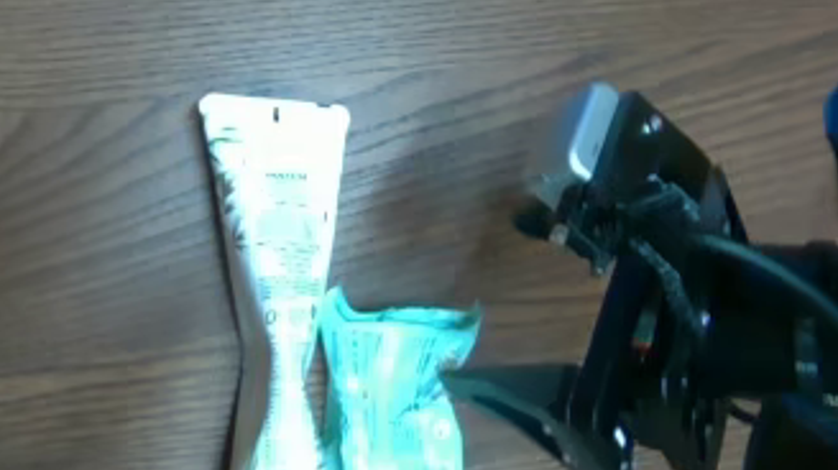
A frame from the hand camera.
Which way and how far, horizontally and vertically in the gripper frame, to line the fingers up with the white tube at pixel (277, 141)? left: 0.9 centimeters, then down: 9.8 centimeters
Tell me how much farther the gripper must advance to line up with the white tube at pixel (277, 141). 28.0 centimeters
